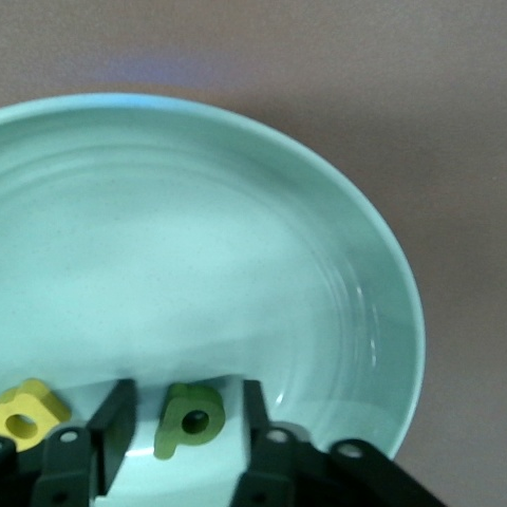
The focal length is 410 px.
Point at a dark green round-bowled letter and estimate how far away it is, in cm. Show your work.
Position in the image: (192, 423)
Endpoints: (161, 420), (222, 426)
Apparent span = √((222 - 161)² + (426 - 420)²) = 61 px
Physical span ≈ 2.4 cm
Depth = focal length · physical span / apparent span = 410 · 2.4 / 61 = 16.1 cm
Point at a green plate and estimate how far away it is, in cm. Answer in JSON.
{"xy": [139, 232], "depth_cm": 13.1}
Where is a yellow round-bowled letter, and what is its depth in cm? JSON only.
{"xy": [29, 412], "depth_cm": 15.0}
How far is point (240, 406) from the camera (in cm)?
16.4
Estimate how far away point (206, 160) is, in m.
0.119
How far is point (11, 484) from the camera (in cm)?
10.3
